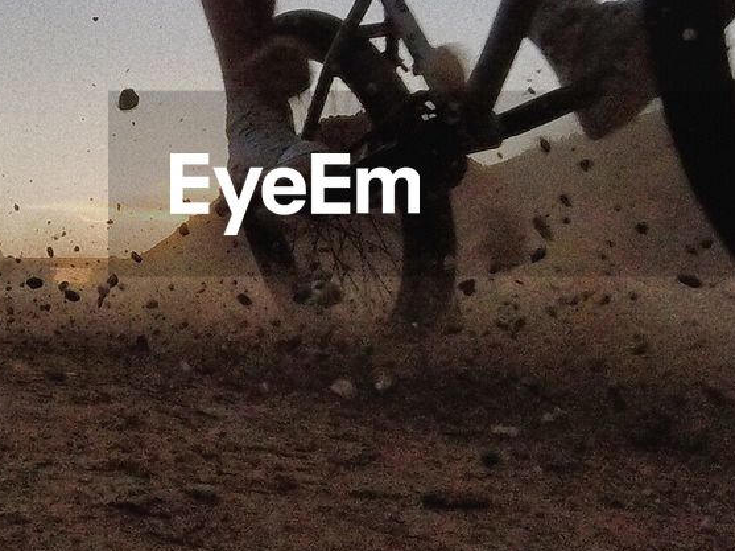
1. From this vantage point, how far off is the bicycle tire seen at (367, 246)?
(A) 10 ft
(B) 19 ft
A
2. How far away does the sneaker seen at (622, 57) sit from the point where this was shot?
(A) 13 ft
(B) 25 ft
(C) 7 ft
(D) 4 ft
C
